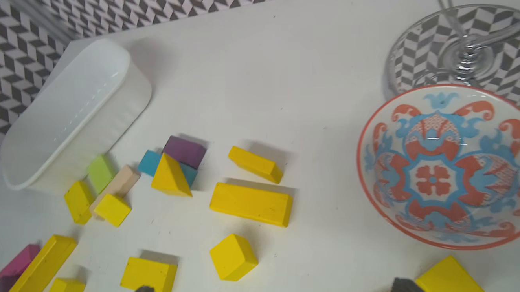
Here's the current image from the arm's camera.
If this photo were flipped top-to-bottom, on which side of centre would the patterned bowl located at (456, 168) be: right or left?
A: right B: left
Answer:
A
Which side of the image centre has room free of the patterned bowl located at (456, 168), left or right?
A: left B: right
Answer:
A
